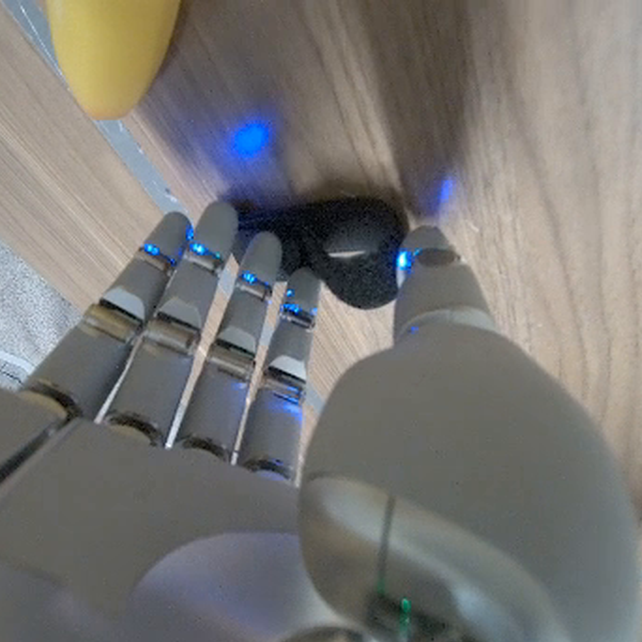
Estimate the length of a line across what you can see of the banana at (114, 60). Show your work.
True size ≈ 3.1 cm
Edge pixels: (57, 60), (164, 60)
Size in the image = 164 − 57 = 107 px
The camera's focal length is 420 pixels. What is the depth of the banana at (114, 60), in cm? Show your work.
Depth = focal length × true size ÷ size in the image = 420 × 3.1 ÷ 107 = 12.2 cm
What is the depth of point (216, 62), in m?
0.14
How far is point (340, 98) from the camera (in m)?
0.13
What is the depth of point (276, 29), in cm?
12.1
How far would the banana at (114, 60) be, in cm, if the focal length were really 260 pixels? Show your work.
Depth = focal length × true size ÷ size in the image = 260 × 3.1 ÷ 107 = 7.5 cm
